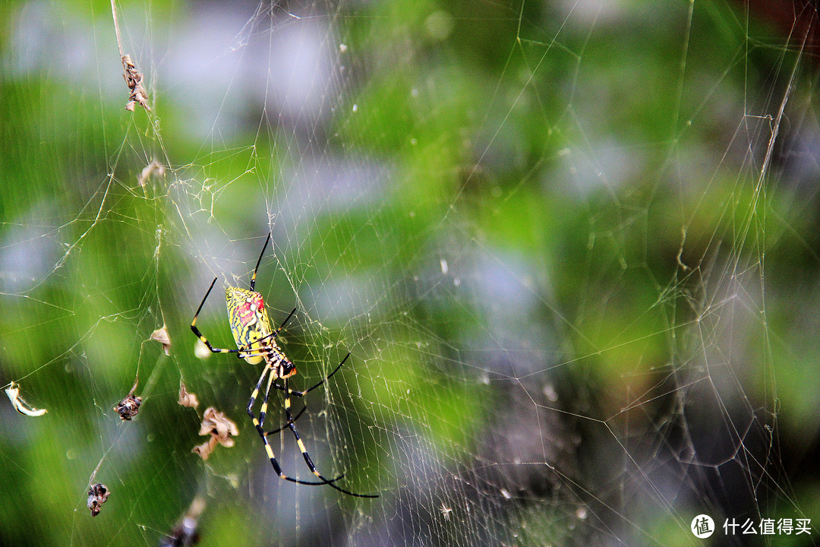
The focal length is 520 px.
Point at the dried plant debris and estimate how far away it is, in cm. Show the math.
Position in the image: (134, 84)
Edge pixels: (125, 53), (146, 111)
Size in the image = sqrt((146 - 125)^2 + (111 - 53)^2) = 62 px
Real size ≈ 1.3 cm
Depth = focal length * real size / size in the image = 520 * 1.3 / 62 = 10.9 cm
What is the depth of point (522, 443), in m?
0.12
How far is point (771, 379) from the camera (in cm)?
9.9
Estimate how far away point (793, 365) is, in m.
0.10
